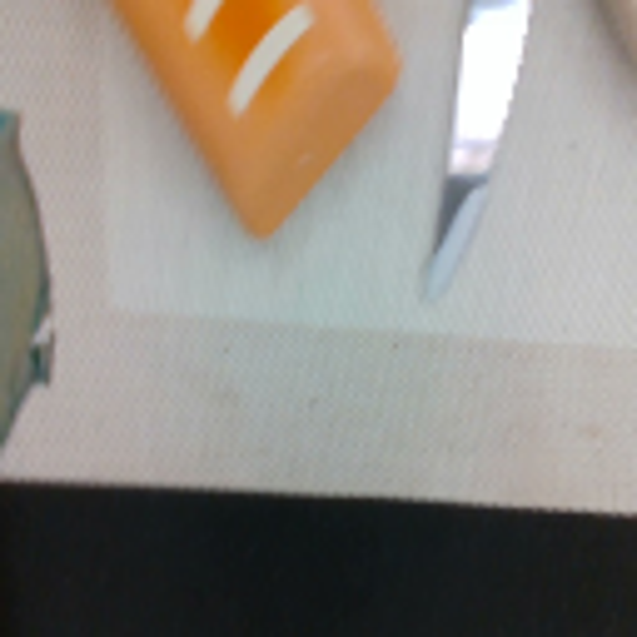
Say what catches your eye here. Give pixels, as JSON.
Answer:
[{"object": "silver knife blade", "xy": [475, 156]}, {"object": "orange-yellow block", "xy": [261, 102]}]

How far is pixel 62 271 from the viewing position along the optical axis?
0.647 feet

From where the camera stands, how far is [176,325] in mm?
202

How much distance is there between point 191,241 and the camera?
0.195m
